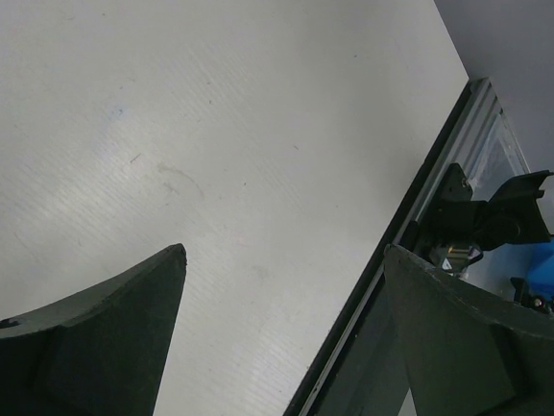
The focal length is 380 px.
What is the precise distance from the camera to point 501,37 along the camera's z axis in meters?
0.590

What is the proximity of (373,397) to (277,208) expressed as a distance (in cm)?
26.1

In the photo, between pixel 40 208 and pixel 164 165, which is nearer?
pixel 40 208

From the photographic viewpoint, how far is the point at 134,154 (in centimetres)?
29.4

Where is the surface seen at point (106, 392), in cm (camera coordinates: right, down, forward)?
(-4.0, 4.3, 8.8)

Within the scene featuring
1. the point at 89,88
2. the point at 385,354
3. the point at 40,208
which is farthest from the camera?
the point at 385,354

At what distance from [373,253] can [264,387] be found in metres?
0.200

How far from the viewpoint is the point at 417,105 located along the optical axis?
1.715 ft

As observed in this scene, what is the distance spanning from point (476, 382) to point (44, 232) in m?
0.269

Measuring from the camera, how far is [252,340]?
35.1cm

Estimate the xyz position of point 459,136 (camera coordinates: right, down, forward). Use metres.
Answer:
(0.291, -0.113, 0.589)

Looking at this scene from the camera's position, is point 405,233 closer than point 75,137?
No

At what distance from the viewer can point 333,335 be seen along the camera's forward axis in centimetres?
41.4

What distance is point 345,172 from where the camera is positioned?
0.431 meters

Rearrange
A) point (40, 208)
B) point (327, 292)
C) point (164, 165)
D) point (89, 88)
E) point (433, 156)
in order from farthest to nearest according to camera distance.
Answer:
1. point (433, 156)
2. point (327, 292)
3. point (164, 165)
4. point (89, 88)
5. point (40, 208)

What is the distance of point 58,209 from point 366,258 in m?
0.323

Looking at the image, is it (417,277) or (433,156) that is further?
(433,156)

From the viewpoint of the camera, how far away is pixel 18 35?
0.252 metres

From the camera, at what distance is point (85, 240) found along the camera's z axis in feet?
0.890

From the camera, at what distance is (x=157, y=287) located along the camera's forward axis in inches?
4.72

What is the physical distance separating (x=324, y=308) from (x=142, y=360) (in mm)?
316

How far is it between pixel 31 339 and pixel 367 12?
1.660 ft

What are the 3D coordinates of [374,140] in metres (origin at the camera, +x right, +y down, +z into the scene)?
(0.122, -0.083, 0.465)
